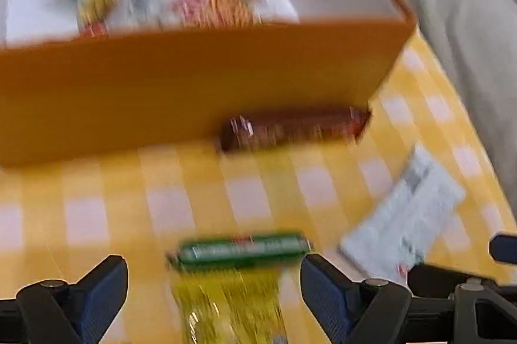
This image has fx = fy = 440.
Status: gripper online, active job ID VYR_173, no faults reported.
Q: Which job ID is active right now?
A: VYR_173
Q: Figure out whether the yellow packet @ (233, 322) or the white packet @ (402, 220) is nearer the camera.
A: The yellow packet
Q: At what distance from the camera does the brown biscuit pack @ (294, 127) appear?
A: 313 mm
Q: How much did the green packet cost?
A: Can't tell from the photo
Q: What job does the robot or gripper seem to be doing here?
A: Probably picking up small packets
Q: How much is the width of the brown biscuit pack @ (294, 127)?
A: 28 mm
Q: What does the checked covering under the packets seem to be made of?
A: It looks like it is made of fabric, like a tablecloth.
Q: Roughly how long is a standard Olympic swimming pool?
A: An Olympic swimming pool is 50 metres long.
